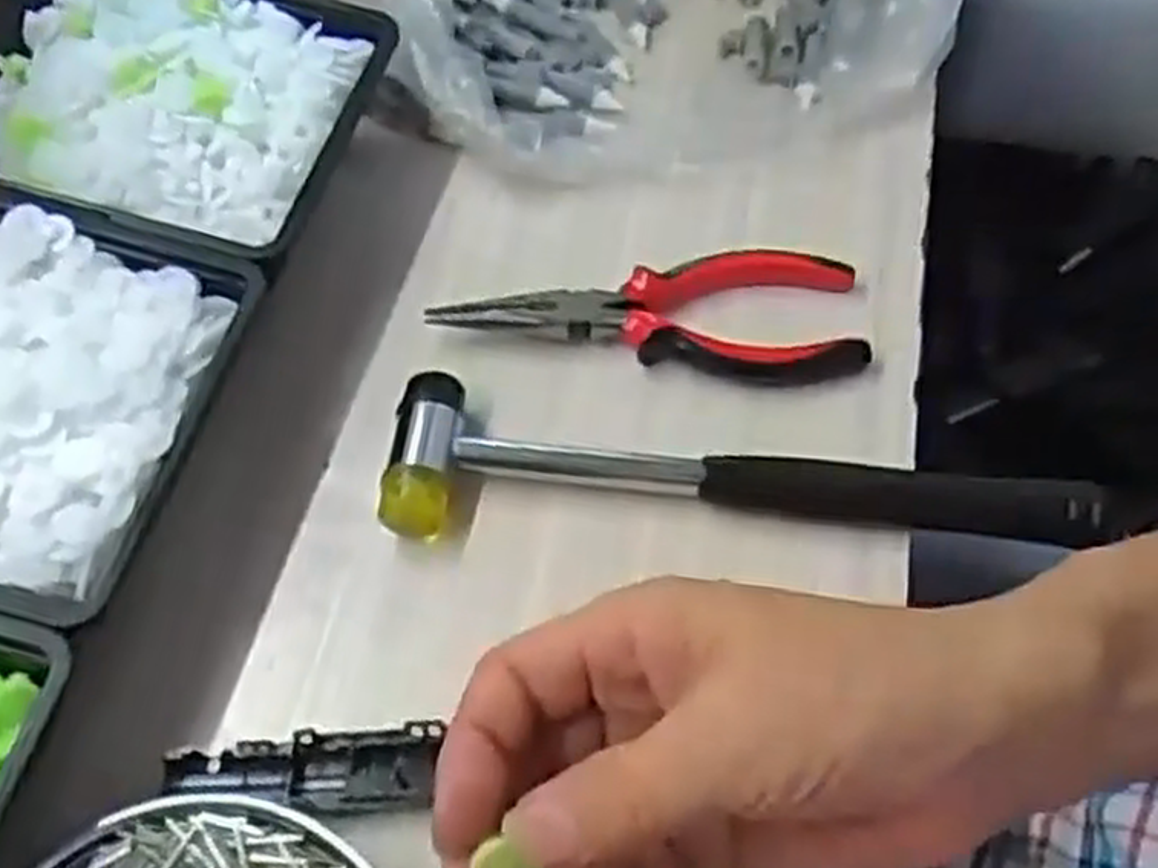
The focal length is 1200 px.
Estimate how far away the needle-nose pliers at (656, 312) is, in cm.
45.5
